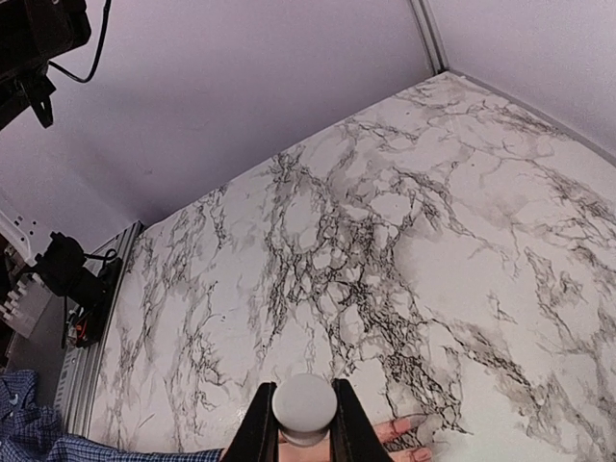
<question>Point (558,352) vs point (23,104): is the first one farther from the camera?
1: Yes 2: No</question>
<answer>2: No</answer>
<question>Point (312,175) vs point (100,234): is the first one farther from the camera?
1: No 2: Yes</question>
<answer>1: No</answer>
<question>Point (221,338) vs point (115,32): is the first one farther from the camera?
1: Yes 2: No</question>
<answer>2: No</answer>
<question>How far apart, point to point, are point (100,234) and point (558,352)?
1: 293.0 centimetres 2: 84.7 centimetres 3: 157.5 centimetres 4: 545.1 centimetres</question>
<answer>2: 84.7 centimetres</answer>
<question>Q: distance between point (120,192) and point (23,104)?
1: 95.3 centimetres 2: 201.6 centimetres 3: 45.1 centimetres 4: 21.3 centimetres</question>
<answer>3: 45.1 centimetres</answer>
